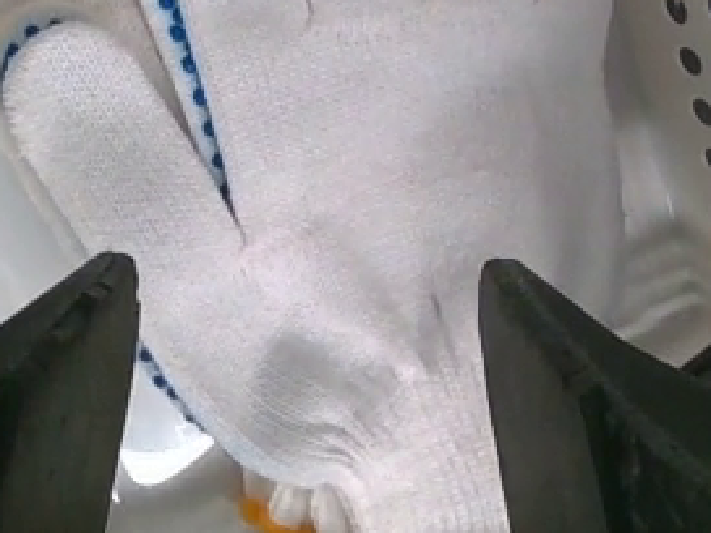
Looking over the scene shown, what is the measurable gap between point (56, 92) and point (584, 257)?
0.134m

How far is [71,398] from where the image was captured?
0.113m

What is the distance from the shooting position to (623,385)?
97 millimetres

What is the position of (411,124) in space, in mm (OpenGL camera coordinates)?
(13, 33, -233)

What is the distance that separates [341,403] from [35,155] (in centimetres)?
8.5

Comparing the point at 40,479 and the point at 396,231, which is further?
the point at 396,231

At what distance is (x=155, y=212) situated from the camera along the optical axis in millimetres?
210

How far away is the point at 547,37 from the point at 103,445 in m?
0.160

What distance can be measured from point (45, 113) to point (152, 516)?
0.376 feet

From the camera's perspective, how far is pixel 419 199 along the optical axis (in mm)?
236

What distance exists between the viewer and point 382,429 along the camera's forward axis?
0.767 feet

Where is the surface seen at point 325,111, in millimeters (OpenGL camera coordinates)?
(-7, 34, -224)

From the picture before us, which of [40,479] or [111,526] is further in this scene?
[111,526]

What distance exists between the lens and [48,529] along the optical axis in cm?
10.5

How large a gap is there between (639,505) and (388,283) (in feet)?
0.508

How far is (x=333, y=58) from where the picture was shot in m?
0.222

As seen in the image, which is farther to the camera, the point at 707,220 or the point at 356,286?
the point at 707,220

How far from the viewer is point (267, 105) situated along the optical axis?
21.8 cm

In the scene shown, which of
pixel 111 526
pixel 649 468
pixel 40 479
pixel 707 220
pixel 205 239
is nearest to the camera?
pixel 649 468

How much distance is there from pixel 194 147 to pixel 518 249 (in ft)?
0.268

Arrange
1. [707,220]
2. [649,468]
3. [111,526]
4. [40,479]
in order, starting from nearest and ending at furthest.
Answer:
[649,468] → [40,479] → [111,526] → [707,220]

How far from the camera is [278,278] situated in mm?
224

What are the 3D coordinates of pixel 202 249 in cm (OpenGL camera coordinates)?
(-3.2, 0.4, -21.5)
